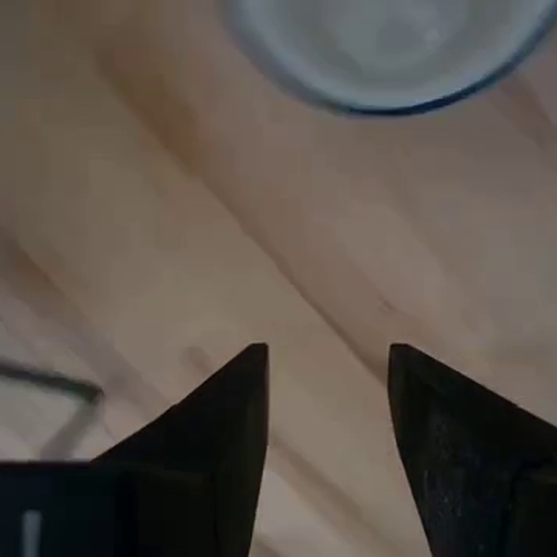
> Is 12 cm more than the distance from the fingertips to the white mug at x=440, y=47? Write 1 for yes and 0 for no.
1
